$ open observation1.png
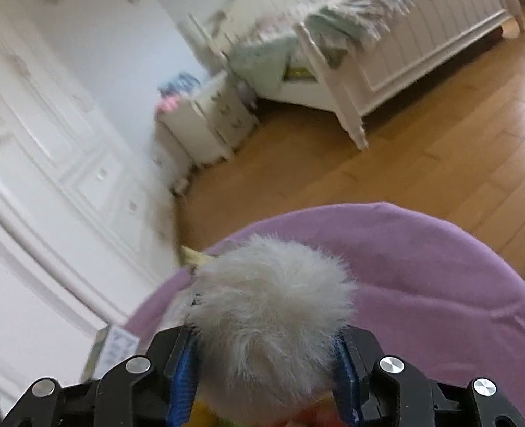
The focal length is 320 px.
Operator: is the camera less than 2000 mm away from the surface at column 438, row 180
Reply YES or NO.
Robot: YES.
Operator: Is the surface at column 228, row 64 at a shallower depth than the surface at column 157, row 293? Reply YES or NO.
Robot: NO.
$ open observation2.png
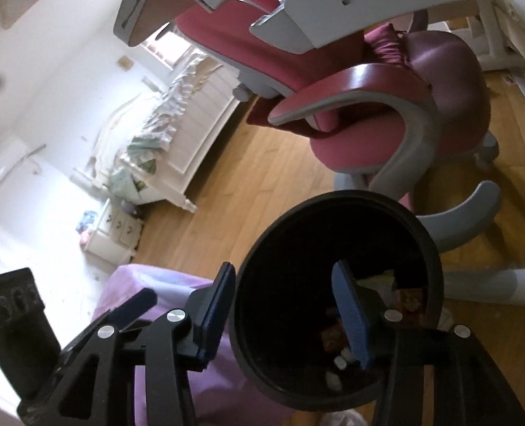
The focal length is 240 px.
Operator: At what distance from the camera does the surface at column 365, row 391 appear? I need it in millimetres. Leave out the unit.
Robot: 177
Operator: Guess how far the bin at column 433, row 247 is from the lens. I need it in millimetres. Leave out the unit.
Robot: 211
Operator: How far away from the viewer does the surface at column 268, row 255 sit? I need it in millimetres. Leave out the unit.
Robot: 404
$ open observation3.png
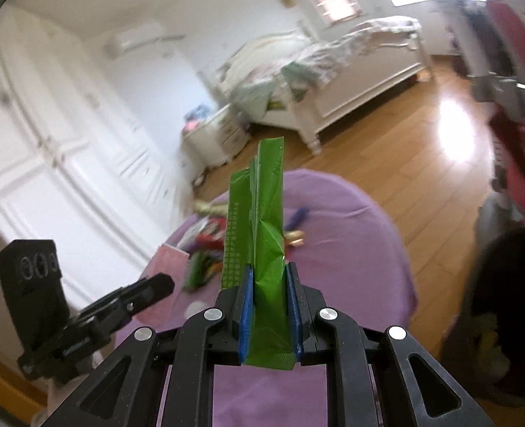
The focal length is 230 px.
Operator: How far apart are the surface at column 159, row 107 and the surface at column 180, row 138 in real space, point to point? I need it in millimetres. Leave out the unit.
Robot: 512
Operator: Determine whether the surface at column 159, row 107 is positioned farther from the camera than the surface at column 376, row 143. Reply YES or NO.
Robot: YES.
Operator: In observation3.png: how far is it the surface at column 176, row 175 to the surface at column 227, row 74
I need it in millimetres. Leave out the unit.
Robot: 1933
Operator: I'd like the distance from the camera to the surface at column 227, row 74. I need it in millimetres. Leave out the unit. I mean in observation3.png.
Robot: 3025
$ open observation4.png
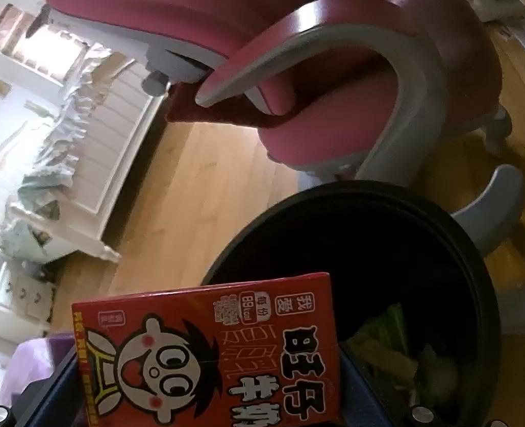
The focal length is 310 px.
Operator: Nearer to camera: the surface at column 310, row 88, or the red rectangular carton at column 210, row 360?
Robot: red rectangular carton at column 210, row 360
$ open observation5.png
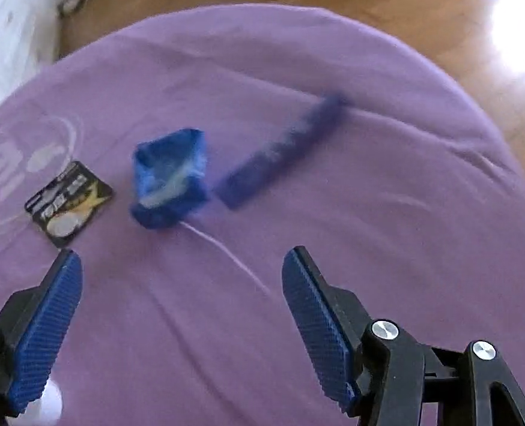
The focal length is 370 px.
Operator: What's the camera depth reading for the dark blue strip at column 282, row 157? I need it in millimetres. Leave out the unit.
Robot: 231
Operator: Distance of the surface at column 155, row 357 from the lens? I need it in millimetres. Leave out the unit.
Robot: 185
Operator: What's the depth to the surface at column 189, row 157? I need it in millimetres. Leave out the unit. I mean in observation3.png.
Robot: 2793
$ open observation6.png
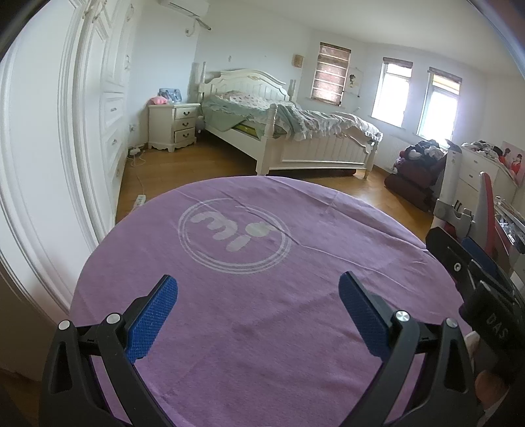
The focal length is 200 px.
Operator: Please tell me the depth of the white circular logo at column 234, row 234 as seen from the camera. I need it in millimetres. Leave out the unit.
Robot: 274
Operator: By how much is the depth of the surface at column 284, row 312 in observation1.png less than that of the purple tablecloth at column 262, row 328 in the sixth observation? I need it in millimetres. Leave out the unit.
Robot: 77
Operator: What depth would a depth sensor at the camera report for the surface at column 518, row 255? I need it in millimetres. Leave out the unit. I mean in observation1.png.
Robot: 730
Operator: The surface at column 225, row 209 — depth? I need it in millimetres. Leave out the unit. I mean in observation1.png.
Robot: 2008
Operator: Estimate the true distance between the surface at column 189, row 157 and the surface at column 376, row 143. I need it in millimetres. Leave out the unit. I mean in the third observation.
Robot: 2244
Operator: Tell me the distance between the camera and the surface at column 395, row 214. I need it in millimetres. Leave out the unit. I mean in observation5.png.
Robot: 196
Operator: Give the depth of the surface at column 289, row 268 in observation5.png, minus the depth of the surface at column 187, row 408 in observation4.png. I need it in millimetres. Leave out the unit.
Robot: 25
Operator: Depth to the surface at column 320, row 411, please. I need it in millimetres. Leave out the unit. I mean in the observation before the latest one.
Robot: 153
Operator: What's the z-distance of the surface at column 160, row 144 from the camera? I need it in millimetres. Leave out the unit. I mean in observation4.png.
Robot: 2107
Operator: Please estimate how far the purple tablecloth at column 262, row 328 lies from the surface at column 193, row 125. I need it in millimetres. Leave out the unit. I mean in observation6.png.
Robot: 2839
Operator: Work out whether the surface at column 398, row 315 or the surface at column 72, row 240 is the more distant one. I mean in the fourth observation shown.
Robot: surface at column 72, row 240
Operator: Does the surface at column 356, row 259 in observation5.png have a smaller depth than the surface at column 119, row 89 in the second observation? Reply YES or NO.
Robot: YES.
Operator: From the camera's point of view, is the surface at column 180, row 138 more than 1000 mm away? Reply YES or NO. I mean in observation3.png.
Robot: YES.
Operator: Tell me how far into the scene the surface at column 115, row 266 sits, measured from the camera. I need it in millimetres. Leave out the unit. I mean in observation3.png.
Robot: 675
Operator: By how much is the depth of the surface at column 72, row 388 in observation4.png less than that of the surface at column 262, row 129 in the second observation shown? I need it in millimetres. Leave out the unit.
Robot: 1726
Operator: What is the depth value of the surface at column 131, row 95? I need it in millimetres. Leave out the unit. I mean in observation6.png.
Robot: 1714
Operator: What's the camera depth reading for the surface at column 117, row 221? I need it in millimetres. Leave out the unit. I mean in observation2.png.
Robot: 2678
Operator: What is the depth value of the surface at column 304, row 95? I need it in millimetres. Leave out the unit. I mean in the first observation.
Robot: 1917
